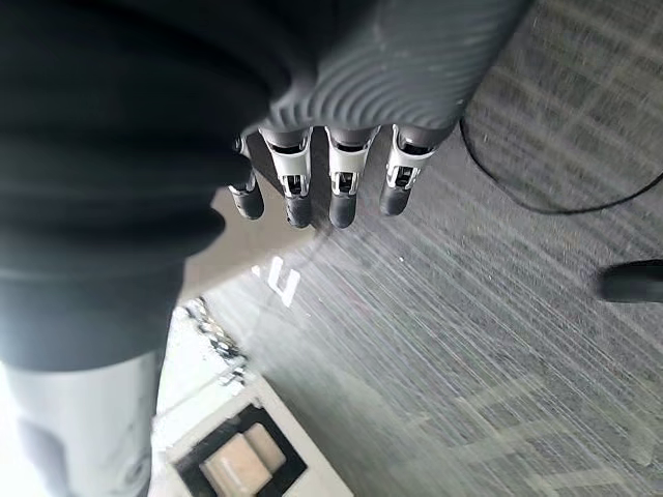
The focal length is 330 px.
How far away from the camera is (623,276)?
1.829ft

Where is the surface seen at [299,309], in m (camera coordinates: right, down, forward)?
(-0.073, 0.200, 1.457)

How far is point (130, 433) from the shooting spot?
67 millimetres

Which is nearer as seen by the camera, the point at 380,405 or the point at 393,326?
the point at 393,326

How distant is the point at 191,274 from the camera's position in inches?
35.63

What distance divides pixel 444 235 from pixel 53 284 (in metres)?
0.82

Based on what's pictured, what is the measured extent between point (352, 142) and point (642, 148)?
0.60 meters

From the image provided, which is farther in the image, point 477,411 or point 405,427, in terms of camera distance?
point 405,427

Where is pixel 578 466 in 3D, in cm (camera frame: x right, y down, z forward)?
(64.0, 49.3, 79.0)

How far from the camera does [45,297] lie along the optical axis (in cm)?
5.2

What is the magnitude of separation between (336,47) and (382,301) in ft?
3.31

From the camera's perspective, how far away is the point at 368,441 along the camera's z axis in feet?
4.96

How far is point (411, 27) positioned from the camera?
0.238ft

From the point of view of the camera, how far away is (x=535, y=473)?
89.5cm

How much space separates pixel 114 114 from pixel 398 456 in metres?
1.60

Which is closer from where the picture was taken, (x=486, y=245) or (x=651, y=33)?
(x=651, y=33)

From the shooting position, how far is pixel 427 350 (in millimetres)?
992

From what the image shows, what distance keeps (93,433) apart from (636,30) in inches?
27.68

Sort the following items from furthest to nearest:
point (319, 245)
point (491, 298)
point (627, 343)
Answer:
point (319, 245), point (491, 298), point (627, 343)

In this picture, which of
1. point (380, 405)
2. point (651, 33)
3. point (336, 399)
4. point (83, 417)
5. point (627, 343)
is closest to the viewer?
point (83, 417)

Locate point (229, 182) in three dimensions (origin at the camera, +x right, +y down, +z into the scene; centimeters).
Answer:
(-1.8, -1.7, 6.8)

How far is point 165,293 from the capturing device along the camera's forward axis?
0.209 ft

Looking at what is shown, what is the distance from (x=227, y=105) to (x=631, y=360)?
854 mm
